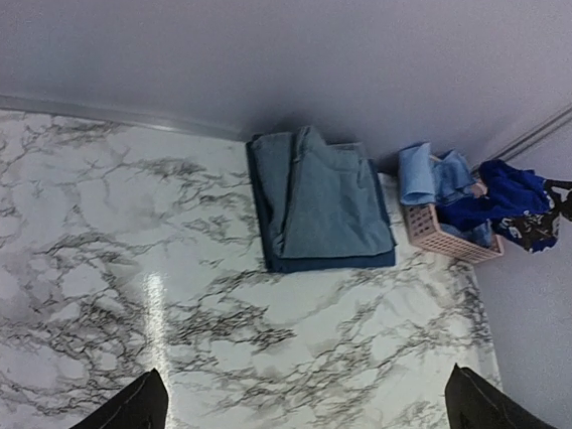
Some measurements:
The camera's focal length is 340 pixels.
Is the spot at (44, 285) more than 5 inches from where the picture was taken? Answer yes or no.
yes
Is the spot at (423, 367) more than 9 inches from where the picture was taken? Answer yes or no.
yes
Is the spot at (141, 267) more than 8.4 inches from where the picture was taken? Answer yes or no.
yes
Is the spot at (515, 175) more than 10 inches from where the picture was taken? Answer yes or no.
yes
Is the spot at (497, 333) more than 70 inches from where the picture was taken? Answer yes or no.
no
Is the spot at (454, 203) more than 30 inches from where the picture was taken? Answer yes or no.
no
